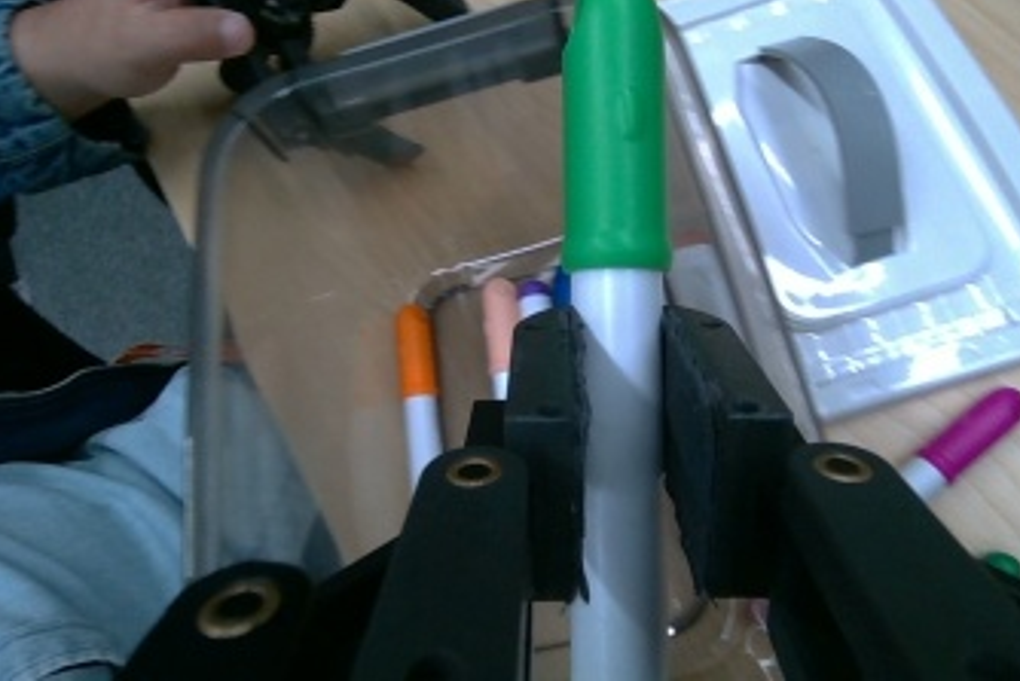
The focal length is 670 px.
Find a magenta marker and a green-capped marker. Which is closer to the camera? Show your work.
Magenta marker: pixel (997, 413), depth ≈ 25.4 cm
Green-capped marker: pixel (612, 59), depth ≈ 10.3 cm
Depths: 10.3 < 25.4
Answer: green-capped marker
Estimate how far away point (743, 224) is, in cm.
17.9
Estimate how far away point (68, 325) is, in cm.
116.8
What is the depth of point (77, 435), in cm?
40.8
